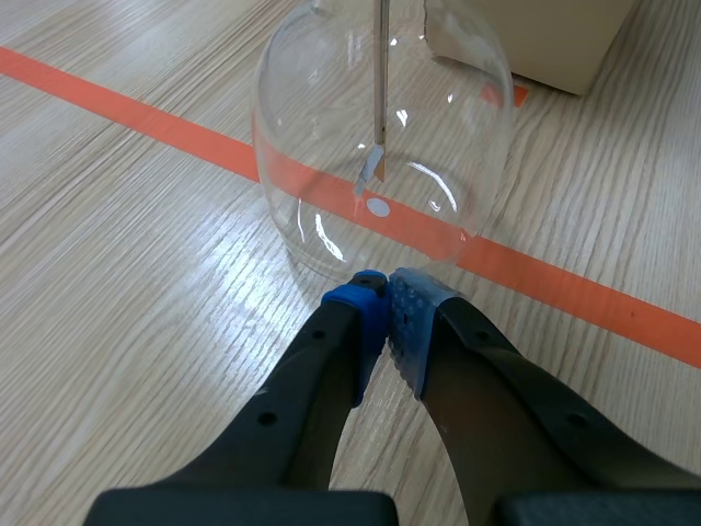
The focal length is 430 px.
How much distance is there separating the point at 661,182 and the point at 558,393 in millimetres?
182

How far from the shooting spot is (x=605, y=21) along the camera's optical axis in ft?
0.688

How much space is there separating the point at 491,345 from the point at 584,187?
14.7 centimetres

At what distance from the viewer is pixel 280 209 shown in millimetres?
204

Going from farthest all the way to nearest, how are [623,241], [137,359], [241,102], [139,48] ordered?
[139,48] → [241,102] → [623,241] → [137,359]

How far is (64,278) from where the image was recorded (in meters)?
0.191

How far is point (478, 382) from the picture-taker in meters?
0.099

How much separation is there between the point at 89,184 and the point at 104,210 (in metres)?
0.023

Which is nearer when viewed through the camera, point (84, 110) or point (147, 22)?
point (84, 110)

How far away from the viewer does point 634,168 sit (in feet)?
0.711

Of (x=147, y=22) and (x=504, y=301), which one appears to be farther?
(x=147, y=22)

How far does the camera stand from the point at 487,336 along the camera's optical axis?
10.7 centimetres

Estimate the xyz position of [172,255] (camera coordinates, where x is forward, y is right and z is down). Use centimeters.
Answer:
(19.5, -8.3, -0.7)

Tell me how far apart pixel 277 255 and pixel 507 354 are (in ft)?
0.400

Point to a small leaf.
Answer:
[371,169]

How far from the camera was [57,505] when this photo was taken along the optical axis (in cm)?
14.4

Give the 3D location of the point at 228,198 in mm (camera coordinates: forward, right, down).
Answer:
(213, -62, -36)

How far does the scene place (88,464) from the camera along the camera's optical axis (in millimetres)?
150
